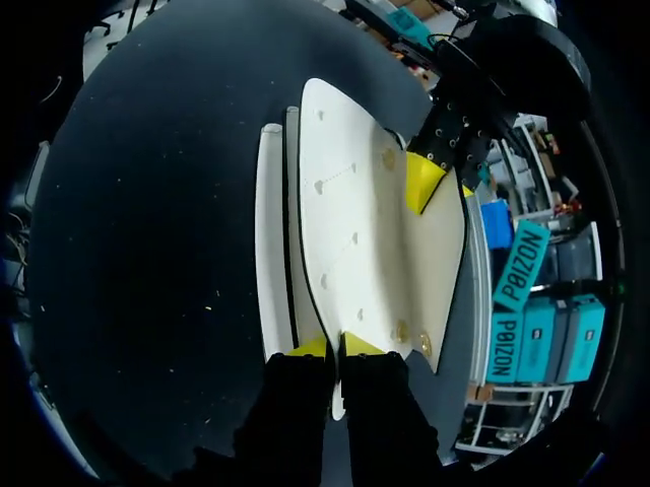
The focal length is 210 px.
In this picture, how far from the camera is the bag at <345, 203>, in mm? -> 122 millimeters
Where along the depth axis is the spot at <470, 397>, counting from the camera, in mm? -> 724 millimeters
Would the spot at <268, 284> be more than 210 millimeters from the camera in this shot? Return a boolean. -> false
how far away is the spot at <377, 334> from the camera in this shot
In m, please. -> 0.135 meters
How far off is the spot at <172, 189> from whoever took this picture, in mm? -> 95 millimeters
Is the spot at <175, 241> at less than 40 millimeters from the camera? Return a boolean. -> false
